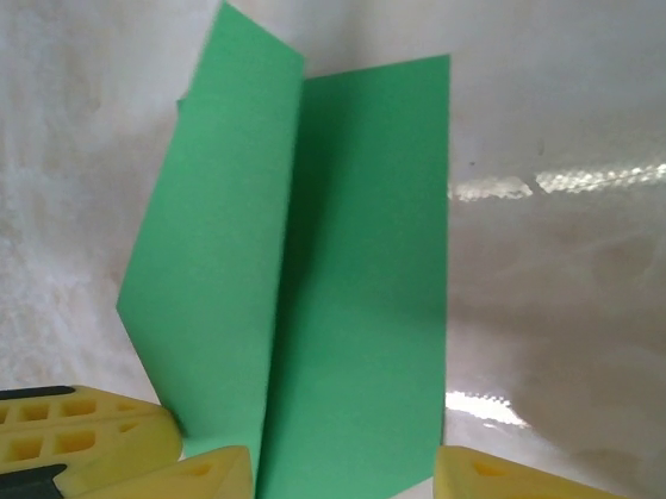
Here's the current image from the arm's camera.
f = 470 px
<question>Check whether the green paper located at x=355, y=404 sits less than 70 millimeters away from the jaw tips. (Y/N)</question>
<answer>Y.</answer>
